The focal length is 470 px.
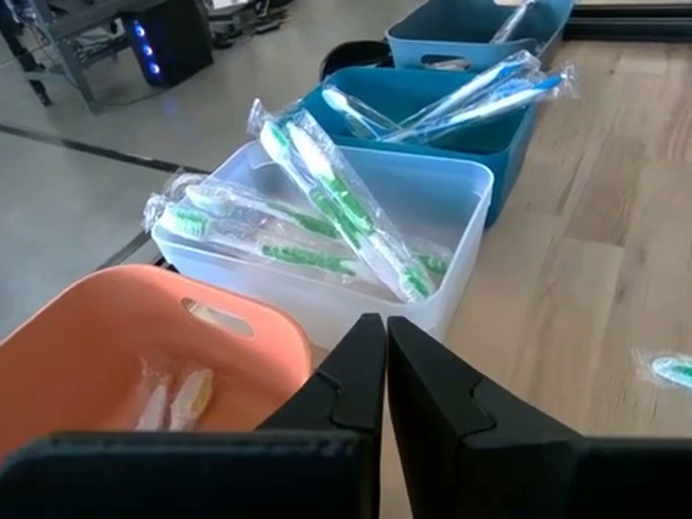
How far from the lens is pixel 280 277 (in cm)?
25.5

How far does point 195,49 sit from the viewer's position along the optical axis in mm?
3509

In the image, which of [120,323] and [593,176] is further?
[593,176]

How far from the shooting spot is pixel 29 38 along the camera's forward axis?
346.7 centimetres

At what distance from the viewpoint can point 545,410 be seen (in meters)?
0.236

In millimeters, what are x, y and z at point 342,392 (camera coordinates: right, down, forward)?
(-1, 20, 68)

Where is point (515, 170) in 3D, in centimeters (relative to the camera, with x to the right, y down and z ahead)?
(12.6, -6.6, 34.9)

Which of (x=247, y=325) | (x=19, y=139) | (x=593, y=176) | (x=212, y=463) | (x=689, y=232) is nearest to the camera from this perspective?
(x=212, y=463)

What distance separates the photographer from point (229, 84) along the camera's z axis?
331.3cm

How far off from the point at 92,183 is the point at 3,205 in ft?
1.579

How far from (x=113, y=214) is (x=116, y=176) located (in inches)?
14.89

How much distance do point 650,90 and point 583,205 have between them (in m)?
0.213

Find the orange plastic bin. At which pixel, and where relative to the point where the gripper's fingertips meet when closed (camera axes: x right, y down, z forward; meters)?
(51, 366), offset (-0.156, 0.034, 0.120)

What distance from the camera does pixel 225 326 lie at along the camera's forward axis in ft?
0.764

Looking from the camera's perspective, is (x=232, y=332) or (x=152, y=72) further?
(x=152, y=72)

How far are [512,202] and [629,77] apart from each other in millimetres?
257

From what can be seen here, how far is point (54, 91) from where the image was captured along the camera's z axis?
3723 millimetres

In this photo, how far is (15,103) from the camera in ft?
11.917
